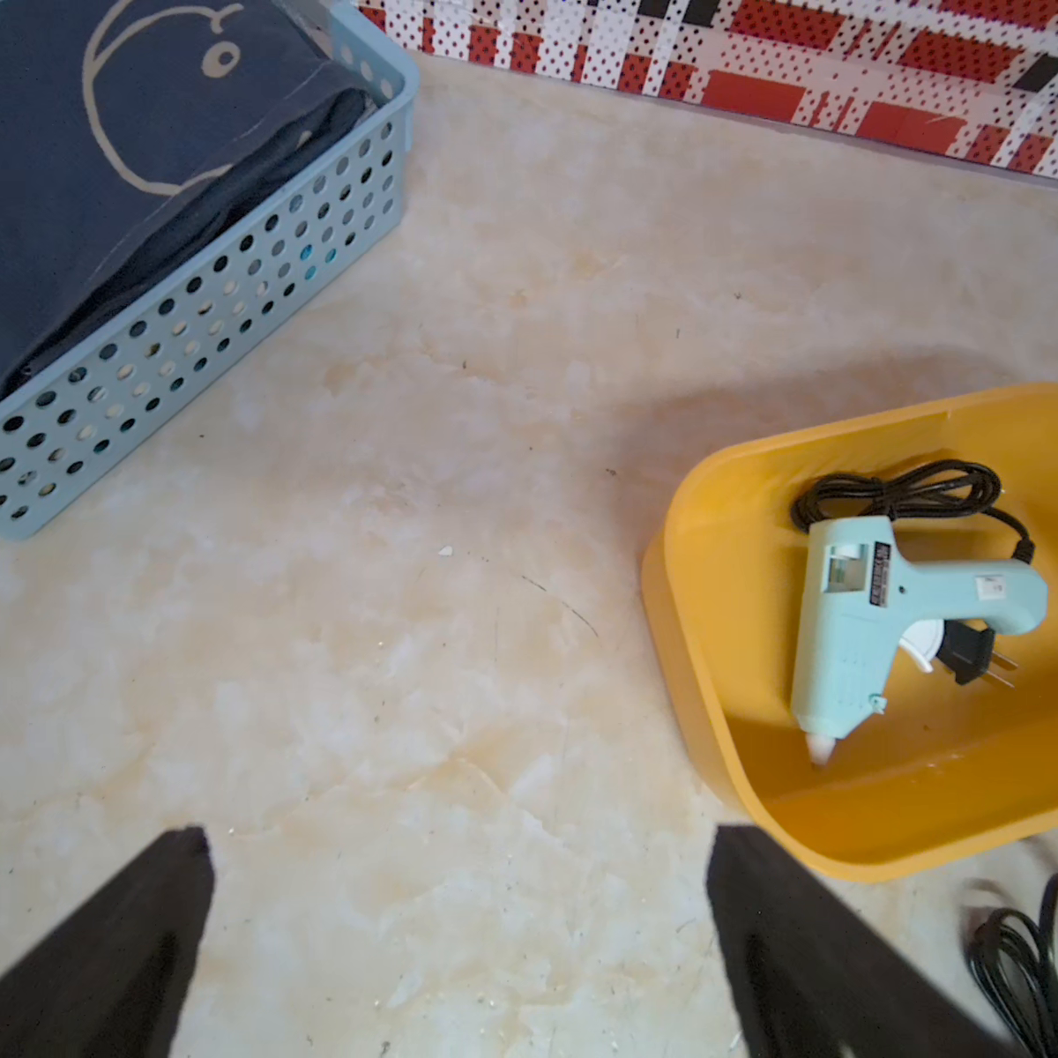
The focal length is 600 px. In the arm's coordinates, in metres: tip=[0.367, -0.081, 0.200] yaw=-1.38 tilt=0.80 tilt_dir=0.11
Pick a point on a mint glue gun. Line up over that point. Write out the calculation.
Mint glue gun: pixel (881, 604)
Going straight down, the gripper lands at: (424, 780)
Offset right in the image ~ 0.207 m
Offset up in the image ~ 0.071 m
Image right, in the arm's axes = (cos(yaw), sin(yaw)) = (cos(-1.38), sin(-1.38)) = (0.190, -0.982)
Image up, in the arm's axes = (-sin(yaw), cos(yaw)) = (0.982, 0.190)
Move = offset right * image right + offset up * image up = 0.207 * (0.190, -0.982) + 0.071 * (0.982, 0.190) = (0.109, -0.190) m
Target = tip + move = (0.367, -0.081) + (0.109, -0.190) = (0.476, -0.271) m
Length of the move = sqrt(0.109**2 + (-0.190)**2) = 0.219 m
Lined up before moving (within 0.02 m)? 0.219 >= 0.02, so no
